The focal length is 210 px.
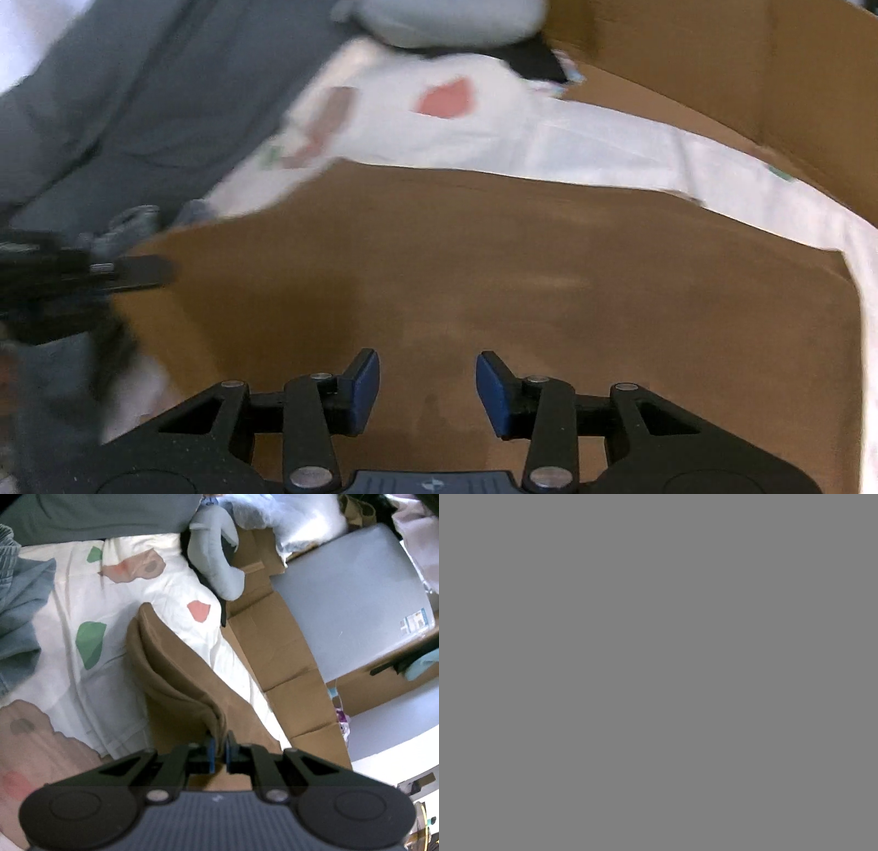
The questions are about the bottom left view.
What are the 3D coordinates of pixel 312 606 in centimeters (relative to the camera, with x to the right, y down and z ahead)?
(32.0, -27.6, 58.5)

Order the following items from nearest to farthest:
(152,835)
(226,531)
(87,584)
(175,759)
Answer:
1. (152,835)
2. (175,759)
3. (87,584)
4. (226,531)

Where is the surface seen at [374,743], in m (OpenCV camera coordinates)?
(0.637, 0.218, 0.613)

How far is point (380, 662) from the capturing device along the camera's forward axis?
28.05 inches

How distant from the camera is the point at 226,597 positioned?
528 mm

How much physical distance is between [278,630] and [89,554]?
1.910ft

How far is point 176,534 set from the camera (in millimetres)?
394

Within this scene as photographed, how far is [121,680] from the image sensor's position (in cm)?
27.2

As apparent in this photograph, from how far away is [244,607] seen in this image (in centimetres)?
66.2

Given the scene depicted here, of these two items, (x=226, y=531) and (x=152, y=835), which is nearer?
(x=152, y=835)

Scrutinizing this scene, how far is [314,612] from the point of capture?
23.19 inches

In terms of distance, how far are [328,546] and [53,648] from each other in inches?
30.84

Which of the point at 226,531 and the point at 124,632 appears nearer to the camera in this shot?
the point at 124,632

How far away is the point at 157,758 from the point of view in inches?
3.49

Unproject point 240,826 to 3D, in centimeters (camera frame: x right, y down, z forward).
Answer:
(0.6, 3.5, 4.3)

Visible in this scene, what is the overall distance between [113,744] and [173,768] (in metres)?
0.197

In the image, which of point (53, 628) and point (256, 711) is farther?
point (256, 711)

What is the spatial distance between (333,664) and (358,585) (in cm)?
29.7

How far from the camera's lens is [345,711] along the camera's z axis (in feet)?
2.856

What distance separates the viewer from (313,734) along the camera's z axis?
0.664 metres

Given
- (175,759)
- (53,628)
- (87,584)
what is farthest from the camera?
(87,584)

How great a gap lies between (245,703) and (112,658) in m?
0.329

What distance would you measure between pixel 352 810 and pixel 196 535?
21.17 inches
